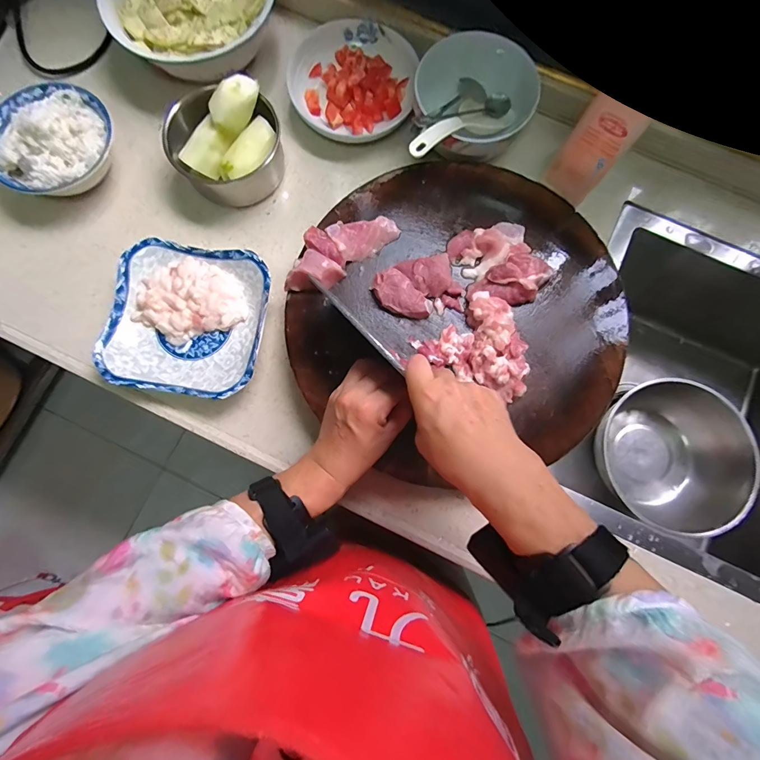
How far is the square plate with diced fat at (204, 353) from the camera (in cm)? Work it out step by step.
Endpoints: (109, 312), (263, 333)
Actual size ≈ 18.6 cm
Size in the image = sqrt((263 - 109)^2 + (333 - 312)^2) = 155 px
Focal length ≈ 380 px
Depth = focal length * actual size / size in the image = 380 * 18.6 / 155 = 45.6 cm
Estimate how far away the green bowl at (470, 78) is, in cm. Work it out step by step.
Endpoints: (414, 96), (540, 96)
Actual size ≈ 15.9 cm
Size in the image = 540 - 414 = 126 px
Depth = focal length * actual size / size in the image = 380 * 15.9 / 126 = 48.0 cm
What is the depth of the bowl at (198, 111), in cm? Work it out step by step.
Endpoints: (218, 84), (218, 204)
Actual size ≈ 15.0 cm
Size in the image = 204 - 84 = 120 px
Depth = focal length * actual size / size in the image = 380 * 15.0 / 120 = 47.5 cm
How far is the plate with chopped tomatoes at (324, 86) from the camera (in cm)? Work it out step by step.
Endpoints: (285, 76), (413, 76)
Actual size ≈ 17.5 cm
Size in the image = 413 - 285 = 128 px
Depth = focal length * actual size / size in the image = 380 * 17.5 / 128 = 52.0 cm
